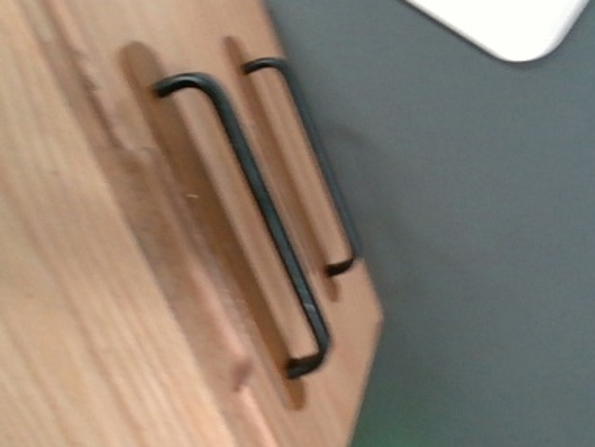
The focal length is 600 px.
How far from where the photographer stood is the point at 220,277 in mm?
305

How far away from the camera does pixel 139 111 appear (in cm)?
28.7

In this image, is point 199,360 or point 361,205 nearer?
point 199,360

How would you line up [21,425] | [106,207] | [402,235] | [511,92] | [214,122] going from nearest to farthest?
1. [106,207]
2. [21,425]
3. [214,122]
4. [511,92]
5. [402,235]

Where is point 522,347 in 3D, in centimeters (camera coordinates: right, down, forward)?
(22.6, 12.4, 58.1)

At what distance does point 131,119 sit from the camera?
11.01 inches

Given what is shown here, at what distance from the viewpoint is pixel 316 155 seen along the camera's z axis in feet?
1.706

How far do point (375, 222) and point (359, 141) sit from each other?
3.13 inches

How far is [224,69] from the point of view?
15.95 inches

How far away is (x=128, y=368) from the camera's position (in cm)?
28.0

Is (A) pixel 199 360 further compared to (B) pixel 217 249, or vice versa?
(B) pixel 217 249

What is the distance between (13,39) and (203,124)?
0.111m

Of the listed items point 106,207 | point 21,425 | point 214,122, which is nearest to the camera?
point 106,207

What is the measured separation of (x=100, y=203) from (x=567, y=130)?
0.414 m

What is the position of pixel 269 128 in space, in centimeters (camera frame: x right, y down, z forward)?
(-2.0, -6.9, 45.3)

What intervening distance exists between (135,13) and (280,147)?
0.168 m

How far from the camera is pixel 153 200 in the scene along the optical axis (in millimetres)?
278

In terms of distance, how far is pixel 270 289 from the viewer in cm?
36.1

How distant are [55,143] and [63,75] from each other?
2.7 cm

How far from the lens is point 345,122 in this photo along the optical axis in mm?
565

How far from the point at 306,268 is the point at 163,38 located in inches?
7.15

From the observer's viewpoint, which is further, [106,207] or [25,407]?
[25,407]

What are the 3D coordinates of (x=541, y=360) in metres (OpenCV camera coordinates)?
(0.245, 0.137, 0.580)
